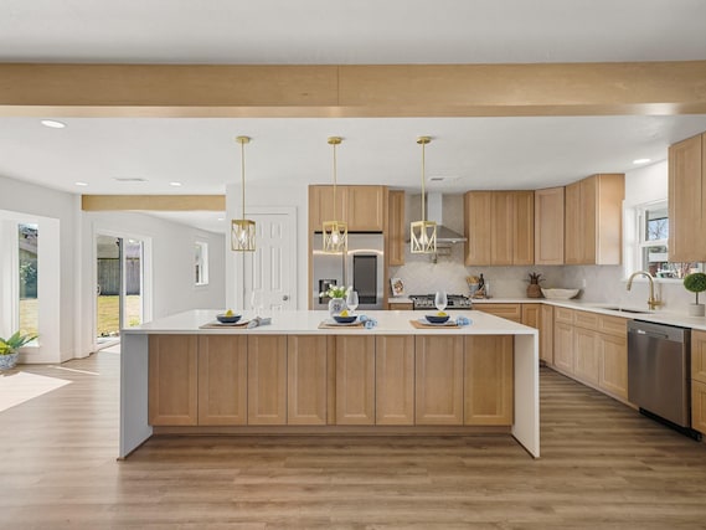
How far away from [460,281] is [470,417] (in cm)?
317

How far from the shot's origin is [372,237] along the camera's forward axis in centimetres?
547

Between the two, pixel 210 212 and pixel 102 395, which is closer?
pixel 102 395

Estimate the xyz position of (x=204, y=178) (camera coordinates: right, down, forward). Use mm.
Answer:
(-1724, -1004, 5079)

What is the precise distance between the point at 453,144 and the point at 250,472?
292cm

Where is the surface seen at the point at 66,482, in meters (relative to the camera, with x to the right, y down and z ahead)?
(-1.66, 1.26, 2.53)

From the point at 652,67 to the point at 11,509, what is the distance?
4.05m

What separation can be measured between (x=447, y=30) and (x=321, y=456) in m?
2.56

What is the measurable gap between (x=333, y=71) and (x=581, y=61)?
1.30 m

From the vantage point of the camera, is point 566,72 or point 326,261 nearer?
point 566,72

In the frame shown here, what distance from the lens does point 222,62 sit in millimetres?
2312

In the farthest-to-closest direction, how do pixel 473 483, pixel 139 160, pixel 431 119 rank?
pixel 139 160, pixel 431 119, pixel 473 483

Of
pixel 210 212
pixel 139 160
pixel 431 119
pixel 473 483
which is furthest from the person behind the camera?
pixel 210 212

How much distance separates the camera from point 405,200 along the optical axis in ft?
19.5

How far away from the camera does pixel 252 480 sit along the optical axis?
256 cm

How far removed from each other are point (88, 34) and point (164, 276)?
6724 millimetres

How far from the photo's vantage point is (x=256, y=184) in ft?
18.0

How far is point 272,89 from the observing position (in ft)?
7.59

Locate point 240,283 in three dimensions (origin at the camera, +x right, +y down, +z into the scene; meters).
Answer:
(-1.42, 0.23, 5.54)

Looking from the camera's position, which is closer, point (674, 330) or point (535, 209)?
point (674, 330)

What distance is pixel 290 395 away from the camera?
3217 mm

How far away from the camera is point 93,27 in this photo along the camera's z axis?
1969 mm

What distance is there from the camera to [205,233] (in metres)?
10.3
